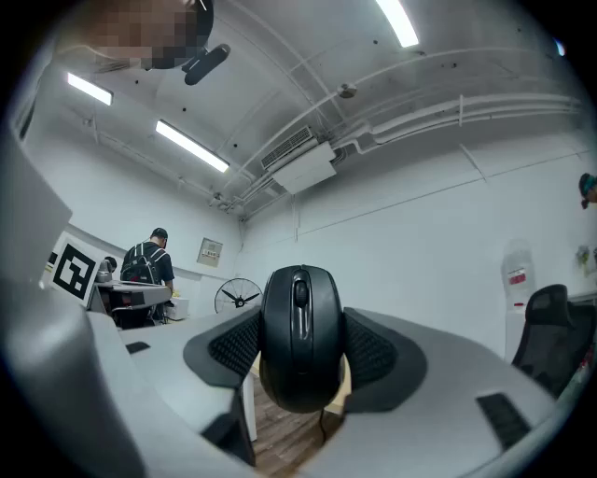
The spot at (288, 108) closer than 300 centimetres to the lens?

Yes

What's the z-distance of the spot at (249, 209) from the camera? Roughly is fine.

315 centimetres

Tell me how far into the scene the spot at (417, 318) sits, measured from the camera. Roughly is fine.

93 centimetres

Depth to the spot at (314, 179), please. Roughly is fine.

202 centimetres

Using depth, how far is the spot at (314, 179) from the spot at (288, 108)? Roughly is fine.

109 centimetres

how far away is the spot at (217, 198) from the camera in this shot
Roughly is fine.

237 centimetres

